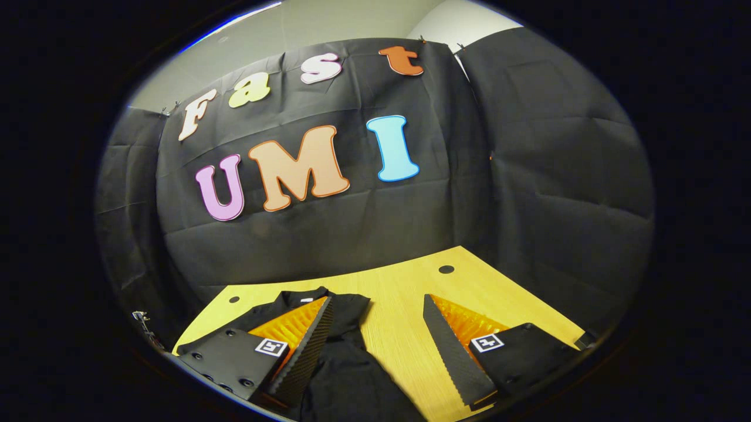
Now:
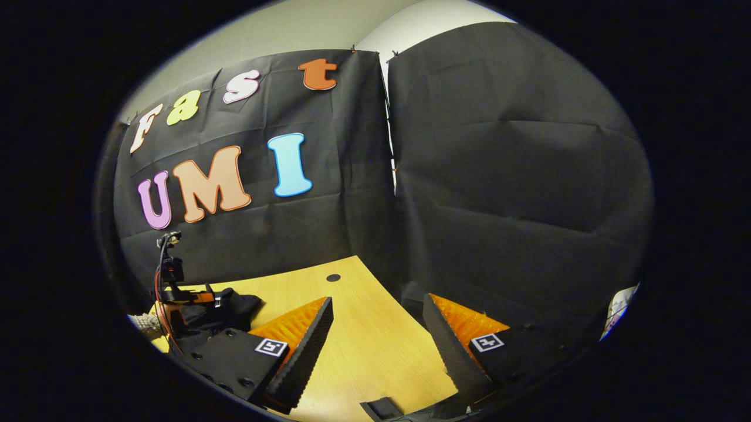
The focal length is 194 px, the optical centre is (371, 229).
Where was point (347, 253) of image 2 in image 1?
[450, 243]
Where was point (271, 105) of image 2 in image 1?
[363, 86]
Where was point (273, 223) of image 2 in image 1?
[375, 211]
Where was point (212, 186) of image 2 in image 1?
[302, 169]
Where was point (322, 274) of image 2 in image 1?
[432, 265]
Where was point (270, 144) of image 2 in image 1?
[369, 125]
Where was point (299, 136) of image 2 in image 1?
[400, 118]
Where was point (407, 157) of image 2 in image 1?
[502, 146]
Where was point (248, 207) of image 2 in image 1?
[345, 193]
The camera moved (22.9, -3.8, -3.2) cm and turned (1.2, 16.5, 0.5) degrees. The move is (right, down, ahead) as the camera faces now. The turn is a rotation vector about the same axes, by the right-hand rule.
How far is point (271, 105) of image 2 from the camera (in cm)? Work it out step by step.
Same point in image 1: (363, 86)
Lens distortion: too large to triangulate
Estimated depth ≈ 61.0 cm
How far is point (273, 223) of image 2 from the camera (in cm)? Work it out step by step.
Same point in image 1: (375, 211)
Lens distortion: too large to triangulate
Estimated depth ≈ 75.4 cm
